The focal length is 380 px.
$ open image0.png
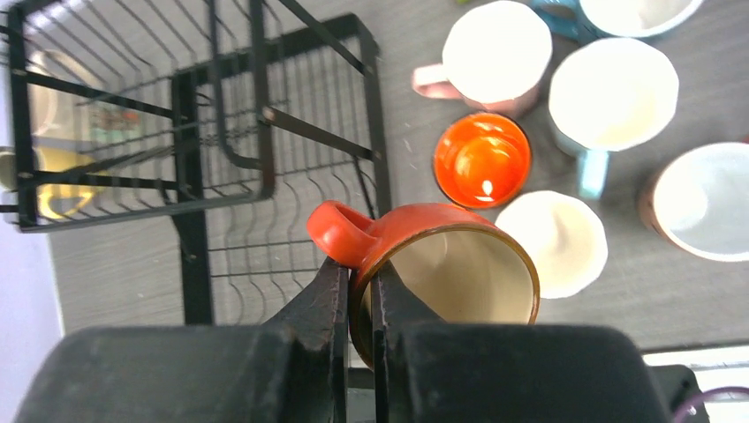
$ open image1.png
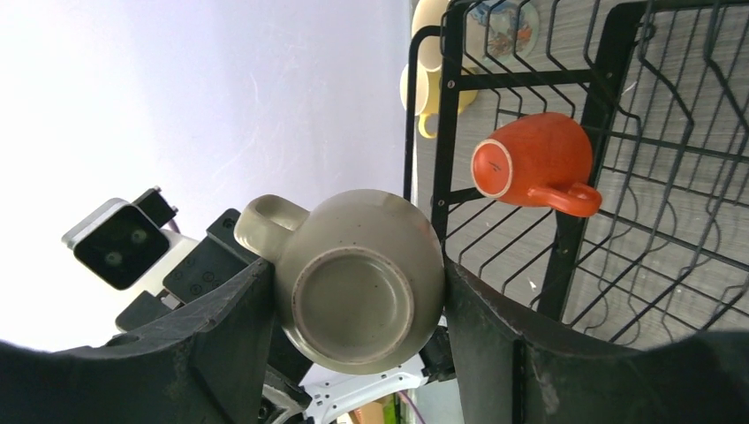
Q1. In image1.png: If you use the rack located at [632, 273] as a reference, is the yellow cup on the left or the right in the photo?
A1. Left.

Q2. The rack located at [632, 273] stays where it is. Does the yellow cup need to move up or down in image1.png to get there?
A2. Down.

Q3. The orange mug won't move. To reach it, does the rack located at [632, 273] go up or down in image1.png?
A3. Up.

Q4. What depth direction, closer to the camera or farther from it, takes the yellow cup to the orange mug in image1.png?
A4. Closer.

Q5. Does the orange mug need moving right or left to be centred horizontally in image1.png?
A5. Left.

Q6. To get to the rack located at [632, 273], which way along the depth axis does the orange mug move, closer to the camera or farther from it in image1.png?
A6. Farther.

